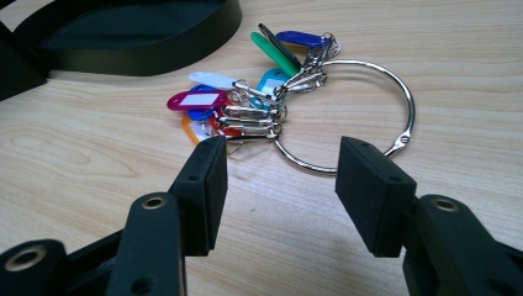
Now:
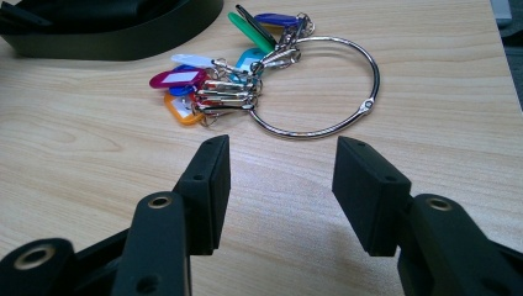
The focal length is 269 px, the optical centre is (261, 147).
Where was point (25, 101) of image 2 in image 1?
[39, 116]
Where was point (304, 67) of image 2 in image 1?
[330, 91]
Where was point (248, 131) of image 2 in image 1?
[272, 162]
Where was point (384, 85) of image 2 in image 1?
[419, 116]
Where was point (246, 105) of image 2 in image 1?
[270, 134]
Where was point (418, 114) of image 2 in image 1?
[459, 151]
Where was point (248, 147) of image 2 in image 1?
[272, 180]
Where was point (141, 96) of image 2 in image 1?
[157, 117]
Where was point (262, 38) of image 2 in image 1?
[285, 59]
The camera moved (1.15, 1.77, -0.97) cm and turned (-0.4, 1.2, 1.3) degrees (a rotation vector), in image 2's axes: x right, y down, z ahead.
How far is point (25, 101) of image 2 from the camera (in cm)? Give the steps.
Same point in image 1: (39, 116)
Lens distortion: small
Without the rotation = (39, 116) rotated by (0.4, -1.2, -1.3) degrees = (28, 119)
Shift in y = 119 − 101 = 18 px
Pixels from centre = 119 − 147 = -28 px
Depth = (focal length × move down − pixels from centre × move ahead) / shift = (269 × 1.77 − (-28) × (-0.97)) / 18 = (476.13 − 27.16) / 18 = 448.97 / 18 = 24.9 cm
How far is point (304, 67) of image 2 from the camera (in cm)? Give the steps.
Same point in image 1: (330, 91)
Lens distortion: small
Without the rotation = (330, 91) rotated by (0.4, -1.2, -1.3) degrees = (323, 88)
Shift in y = 88 − 67 = 21 px
Pixels from centre = 88 − 147 = -59 px
Depth = (focal length × move down − pixels from centre × move ahead) / shift = (269 × 1.77 − (-59) × (-0.97)) / 21 = (476.13 − 57.23) / 21 = 418.9 / 21 = 19.9 cm
